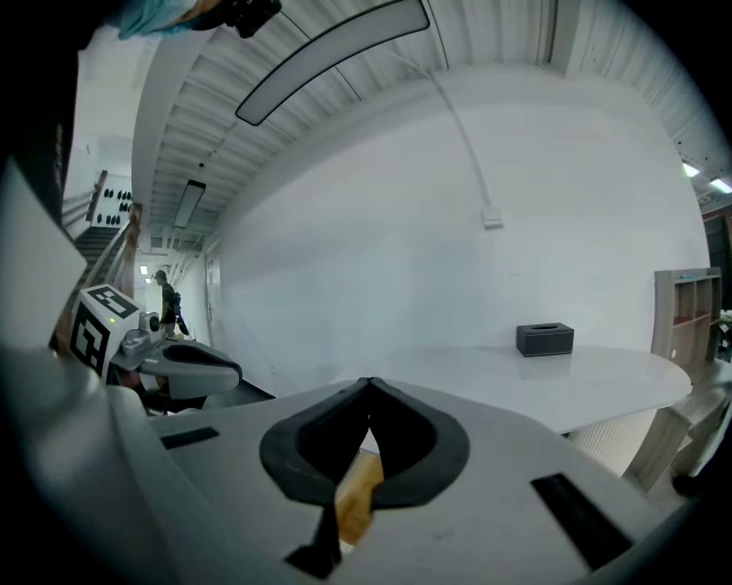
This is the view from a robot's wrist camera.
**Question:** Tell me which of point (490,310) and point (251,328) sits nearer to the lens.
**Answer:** Point (490,310)

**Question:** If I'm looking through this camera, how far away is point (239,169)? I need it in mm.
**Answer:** 1465 mm

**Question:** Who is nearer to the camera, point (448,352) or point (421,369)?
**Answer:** Point (421,369)

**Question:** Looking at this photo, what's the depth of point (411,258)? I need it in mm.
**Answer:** 815 mm

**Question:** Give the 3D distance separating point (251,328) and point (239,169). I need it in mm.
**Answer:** 1825 mm

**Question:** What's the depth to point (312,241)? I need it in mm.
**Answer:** 1117 mm

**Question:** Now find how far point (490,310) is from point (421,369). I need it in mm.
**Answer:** 402 mm

